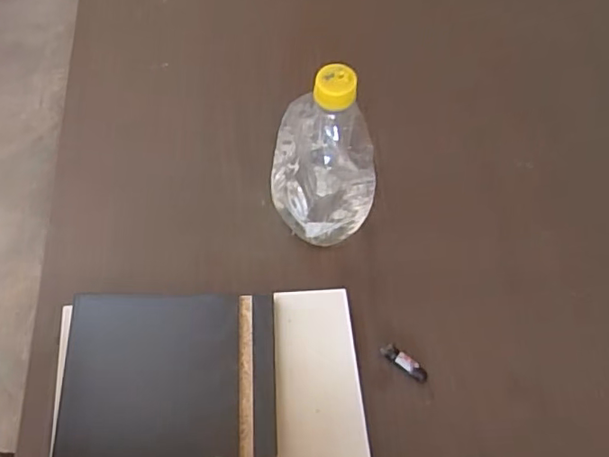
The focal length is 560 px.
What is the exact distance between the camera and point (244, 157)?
59.8cm

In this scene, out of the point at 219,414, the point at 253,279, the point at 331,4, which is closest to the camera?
the point at 219,414

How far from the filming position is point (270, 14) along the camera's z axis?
68.9cm

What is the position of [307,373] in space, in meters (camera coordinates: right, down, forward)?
(0.002, 0.121, 0.465)

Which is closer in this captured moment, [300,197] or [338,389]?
[338,389]

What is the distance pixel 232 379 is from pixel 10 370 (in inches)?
32.78

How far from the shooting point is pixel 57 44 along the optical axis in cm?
146.1

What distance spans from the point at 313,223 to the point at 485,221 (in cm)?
18.8

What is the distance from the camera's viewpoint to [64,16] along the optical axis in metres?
1.480

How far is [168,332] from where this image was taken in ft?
1.504

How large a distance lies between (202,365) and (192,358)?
0.034 feet

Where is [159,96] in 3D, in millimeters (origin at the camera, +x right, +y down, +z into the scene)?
(-164, -148, 626)

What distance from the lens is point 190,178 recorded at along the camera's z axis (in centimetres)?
58.8

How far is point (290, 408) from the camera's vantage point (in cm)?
44.7

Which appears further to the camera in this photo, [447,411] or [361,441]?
[447,411]

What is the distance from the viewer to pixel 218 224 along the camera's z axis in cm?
58.2

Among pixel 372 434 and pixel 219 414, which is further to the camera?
pixel 372 434

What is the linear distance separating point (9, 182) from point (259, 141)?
929 millimetres

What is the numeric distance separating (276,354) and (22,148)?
3.696 feet

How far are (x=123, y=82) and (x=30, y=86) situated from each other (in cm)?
94.0

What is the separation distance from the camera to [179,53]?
25.91 inches

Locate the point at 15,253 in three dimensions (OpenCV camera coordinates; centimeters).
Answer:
(-63.0, 5.4, 117.6)

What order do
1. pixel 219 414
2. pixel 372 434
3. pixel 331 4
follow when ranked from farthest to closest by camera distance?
pixel 331 4
pixel 372 434
pixel 219 414
